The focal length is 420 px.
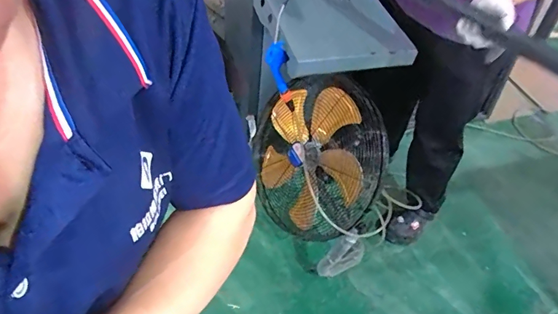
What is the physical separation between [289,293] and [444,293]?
524 millimetres

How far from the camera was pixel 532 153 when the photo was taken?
72.07 inches

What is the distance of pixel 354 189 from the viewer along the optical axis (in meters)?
1.18

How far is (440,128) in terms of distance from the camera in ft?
4.24

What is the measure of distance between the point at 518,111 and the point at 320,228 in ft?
4.04

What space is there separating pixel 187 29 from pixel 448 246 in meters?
1.48

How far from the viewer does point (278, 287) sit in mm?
1374

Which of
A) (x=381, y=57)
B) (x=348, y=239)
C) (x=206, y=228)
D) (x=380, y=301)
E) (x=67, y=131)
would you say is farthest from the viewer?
(x=380, y=301)

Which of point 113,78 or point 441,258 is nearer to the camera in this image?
point 113,78

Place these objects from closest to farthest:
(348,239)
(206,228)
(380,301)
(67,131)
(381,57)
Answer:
(67,131), (206,228), (381,57), (348,239), (380,301)

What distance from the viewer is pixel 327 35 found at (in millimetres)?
994

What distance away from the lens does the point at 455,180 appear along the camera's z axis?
171.0 cm

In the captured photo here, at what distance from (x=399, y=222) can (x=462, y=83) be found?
0.54 metres

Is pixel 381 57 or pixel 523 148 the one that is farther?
pixel 523 148

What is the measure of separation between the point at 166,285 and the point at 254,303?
41.18 inches

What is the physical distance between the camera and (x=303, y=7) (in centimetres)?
104.2

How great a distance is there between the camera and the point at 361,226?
3.905 feet

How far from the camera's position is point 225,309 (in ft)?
4.24

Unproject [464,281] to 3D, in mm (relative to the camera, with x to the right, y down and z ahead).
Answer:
(642, 427, 1432)

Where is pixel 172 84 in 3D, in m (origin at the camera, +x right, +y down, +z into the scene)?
(-0.069, -0.047, 0.269)

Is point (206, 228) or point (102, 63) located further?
point (206, 228)

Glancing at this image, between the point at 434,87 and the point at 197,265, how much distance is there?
3.629ft

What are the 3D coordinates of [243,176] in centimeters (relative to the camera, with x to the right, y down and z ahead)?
(-3.2, 1.7, 37.1)
